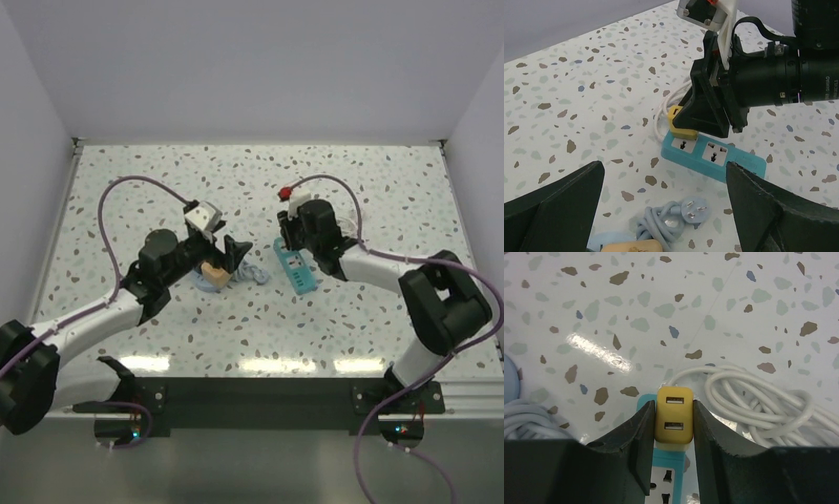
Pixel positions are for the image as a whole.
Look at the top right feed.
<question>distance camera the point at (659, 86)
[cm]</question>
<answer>46.0 cm</answer>
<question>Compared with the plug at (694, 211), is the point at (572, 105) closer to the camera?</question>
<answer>no</answer>
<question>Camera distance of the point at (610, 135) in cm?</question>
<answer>38.0 cm</answer>
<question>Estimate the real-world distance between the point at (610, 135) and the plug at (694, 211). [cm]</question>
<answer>18.4 cm</answer>
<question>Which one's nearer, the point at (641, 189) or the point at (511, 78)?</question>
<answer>the point at (641, 189)</answer>
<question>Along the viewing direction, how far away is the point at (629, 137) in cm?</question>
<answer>38.2 cm</answer>
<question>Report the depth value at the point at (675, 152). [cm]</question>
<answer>34.1 cm</answer>
